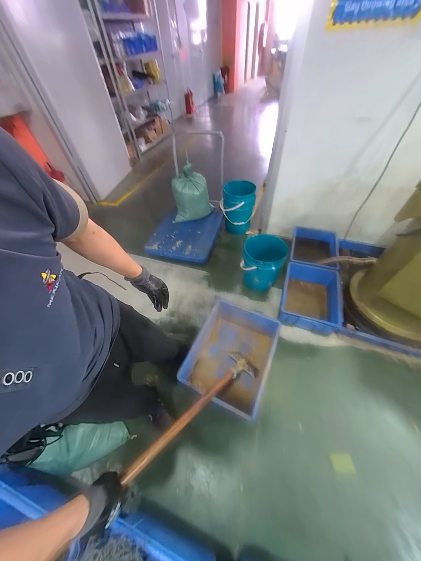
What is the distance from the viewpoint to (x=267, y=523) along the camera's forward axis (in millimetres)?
827

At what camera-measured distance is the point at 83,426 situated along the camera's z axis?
0.902m

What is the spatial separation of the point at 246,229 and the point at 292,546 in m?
2.069

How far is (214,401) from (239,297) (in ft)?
2.638

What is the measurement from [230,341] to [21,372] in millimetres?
1186

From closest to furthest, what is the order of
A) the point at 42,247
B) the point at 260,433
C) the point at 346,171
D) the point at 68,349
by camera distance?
1. the point at 42,247
2. the point at 68,349
3. the point at 260,433
4. the point at 346,171

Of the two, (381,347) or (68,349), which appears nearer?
(68,349)

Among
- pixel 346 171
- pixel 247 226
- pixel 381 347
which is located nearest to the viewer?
pixel 381 347

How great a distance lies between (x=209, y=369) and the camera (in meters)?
1.166

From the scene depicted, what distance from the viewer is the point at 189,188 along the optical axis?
1.675m

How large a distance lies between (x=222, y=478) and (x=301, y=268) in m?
1.389

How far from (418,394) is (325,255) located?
1127 mm

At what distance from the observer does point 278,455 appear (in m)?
0.956

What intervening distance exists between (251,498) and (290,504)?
0.169 m

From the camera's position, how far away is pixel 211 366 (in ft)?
3.880

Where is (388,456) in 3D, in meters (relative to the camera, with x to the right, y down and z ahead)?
(0.873, 0.868, 0.959)

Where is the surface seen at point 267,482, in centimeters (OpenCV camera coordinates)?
(26.3, 93.2, 89.8)

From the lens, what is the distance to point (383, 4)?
891mm

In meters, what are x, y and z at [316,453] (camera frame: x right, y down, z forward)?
(0.517, 0.845, 0.952)

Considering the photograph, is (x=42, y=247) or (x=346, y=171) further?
(x=346, y=171)

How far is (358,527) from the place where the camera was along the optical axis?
0.799 m

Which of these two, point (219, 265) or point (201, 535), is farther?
point (219, 265)

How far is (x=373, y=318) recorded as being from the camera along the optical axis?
3.858 ft
